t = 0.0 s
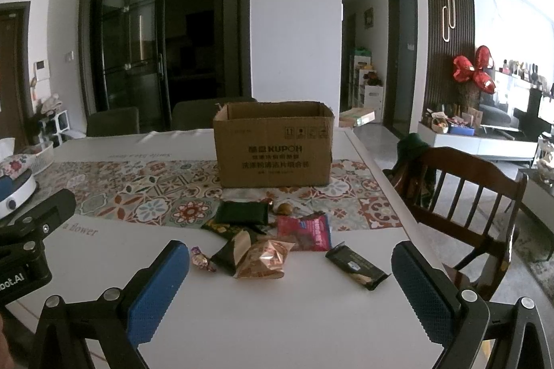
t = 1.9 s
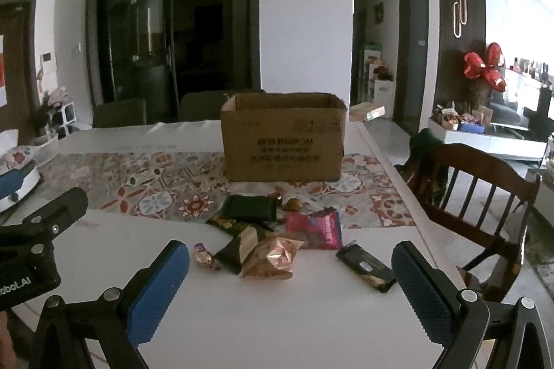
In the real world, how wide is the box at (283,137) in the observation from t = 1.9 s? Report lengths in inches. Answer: 9.0 in.
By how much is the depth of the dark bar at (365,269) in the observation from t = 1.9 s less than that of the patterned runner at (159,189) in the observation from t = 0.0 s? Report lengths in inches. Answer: 8.7 in.
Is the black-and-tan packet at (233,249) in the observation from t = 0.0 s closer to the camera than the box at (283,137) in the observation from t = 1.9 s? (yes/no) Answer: Yes.
